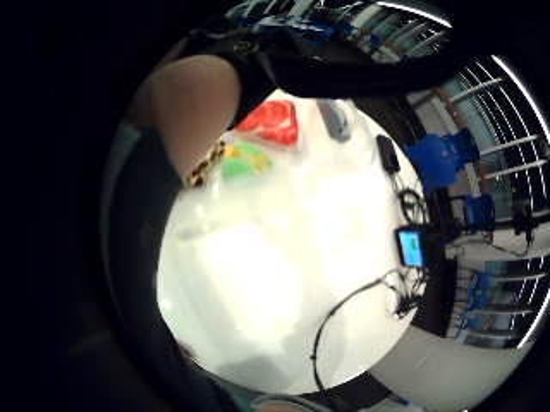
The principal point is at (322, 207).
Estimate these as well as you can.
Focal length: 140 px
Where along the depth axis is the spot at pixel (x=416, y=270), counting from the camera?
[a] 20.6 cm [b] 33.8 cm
b
